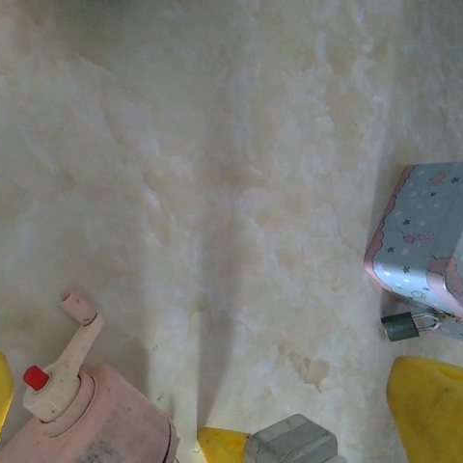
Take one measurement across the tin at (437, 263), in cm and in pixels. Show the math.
Physical size ≈ 16.1 cm
Edge pixels: (437, 163), (437, 329)
Size in the image = 329 - 163 = 166 px
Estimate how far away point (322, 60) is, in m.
0.309
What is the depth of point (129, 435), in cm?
18.9
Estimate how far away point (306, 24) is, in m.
0.295
